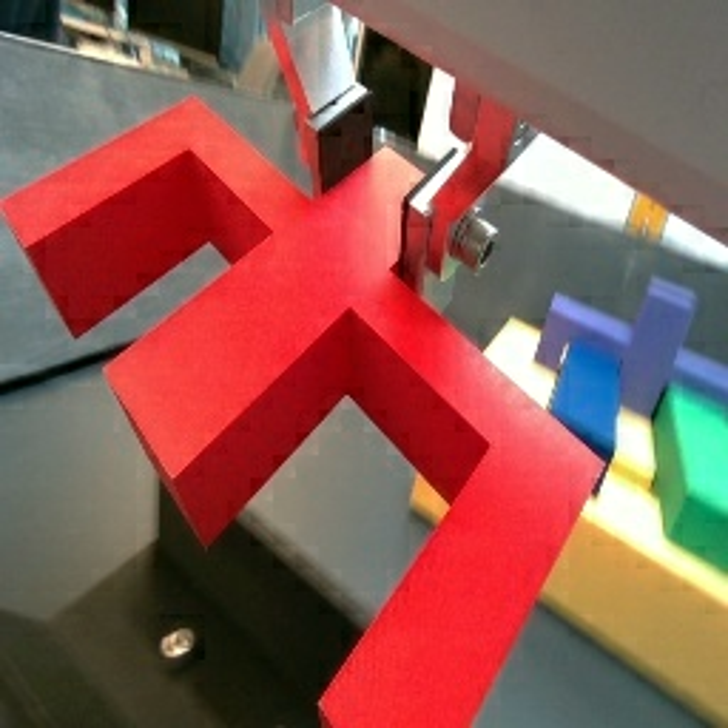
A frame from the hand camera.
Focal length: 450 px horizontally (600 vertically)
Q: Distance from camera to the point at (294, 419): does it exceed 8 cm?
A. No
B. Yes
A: B
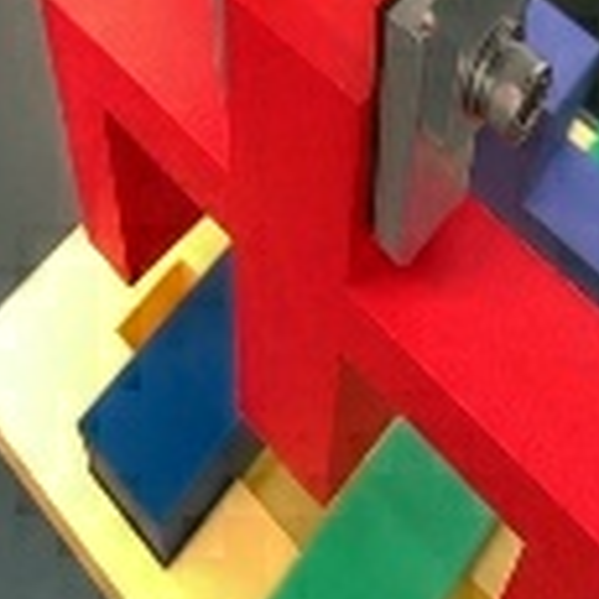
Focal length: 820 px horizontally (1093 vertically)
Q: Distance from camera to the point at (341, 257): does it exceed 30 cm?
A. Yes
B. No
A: B
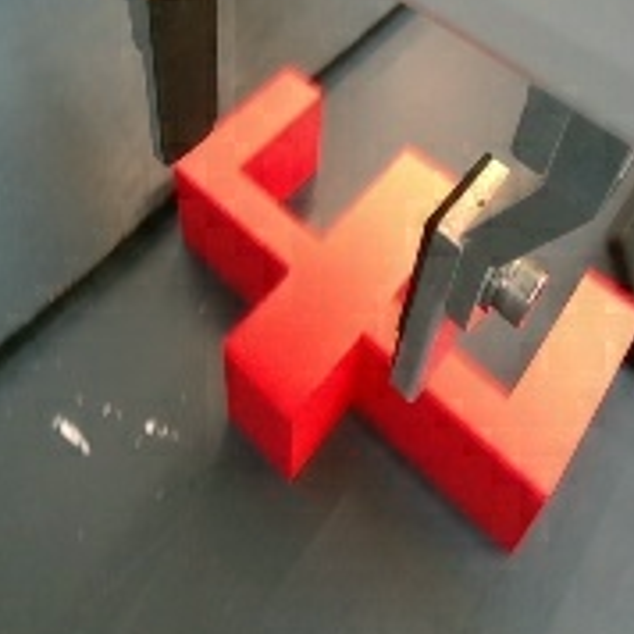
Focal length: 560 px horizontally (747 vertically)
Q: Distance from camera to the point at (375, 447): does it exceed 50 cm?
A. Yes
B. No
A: B
